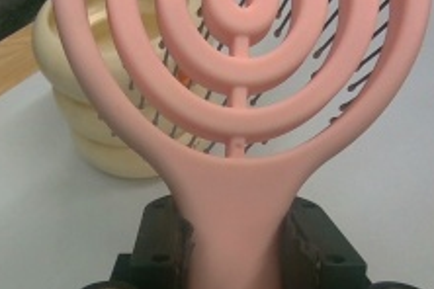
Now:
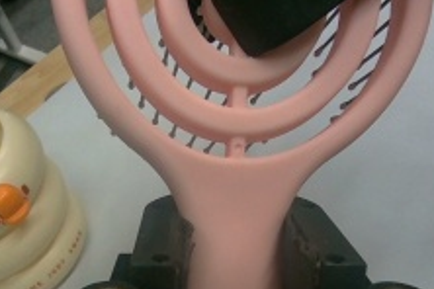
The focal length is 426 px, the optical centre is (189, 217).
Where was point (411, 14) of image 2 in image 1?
moved
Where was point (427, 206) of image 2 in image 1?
out of view
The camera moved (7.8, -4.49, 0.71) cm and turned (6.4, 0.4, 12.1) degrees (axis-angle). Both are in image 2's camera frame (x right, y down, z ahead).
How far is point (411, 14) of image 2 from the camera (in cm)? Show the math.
In image 1: it moved, so can't triangulate
Estimated depth ≈ 8.6 cm
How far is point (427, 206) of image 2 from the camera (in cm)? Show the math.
In image 1: out of view, so can't triangulate
Estimated depth ≈ 27.0 cm
